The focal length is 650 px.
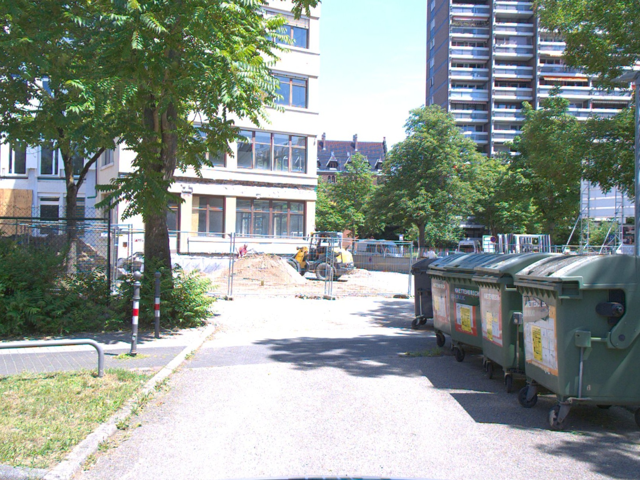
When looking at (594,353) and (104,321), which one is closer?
(594,353)

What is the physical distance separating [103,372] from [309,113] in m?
37.8

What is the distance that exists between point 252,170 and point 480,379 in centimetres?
3463

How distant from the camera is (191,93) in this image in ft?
32.5

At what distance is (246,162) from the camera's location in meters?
51.1

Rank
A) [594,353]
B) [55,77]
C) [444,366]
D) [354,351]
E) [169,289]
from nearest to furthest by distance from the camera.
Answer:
[594,353]
[444,366]
[354,351]
[55,77]
[169,289]

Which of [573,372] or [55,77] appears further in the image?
[55,77]

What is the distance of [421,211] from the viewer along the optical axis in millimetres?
51295

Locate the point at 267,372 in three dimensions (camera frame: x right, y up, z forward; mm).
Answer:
(-665, -1589, 8109)

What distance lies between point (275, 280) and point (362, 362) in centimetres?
2216

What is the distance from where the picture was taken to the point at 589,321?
18.0ft

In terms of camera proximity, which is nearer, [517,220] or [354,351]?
[354,351]

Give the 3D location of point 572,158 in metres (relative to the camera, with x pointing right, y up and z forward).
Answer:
(6.06, 1.87, 15.64)

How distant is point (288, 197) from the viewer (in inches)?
1683

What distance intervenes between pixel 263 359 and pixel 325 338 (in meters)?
2.73

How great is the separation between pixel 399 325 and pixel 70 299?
6.69 meters

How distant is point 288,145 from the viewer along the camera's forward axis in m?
43.1

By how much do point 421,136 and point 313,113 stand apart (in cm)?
1140

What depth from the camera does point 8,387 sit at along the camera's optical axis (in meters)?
6.52

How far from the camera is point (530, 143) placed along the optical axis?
1772cm

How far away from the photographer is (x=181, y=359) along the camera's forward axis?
28.1ft

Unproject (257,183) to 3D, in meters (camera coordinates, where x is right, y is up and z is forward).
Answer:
(-4.08, 3.50, 41.72)

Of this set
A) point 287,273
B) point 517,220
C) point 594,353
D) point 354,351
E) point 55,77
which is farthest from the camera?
point 517,220
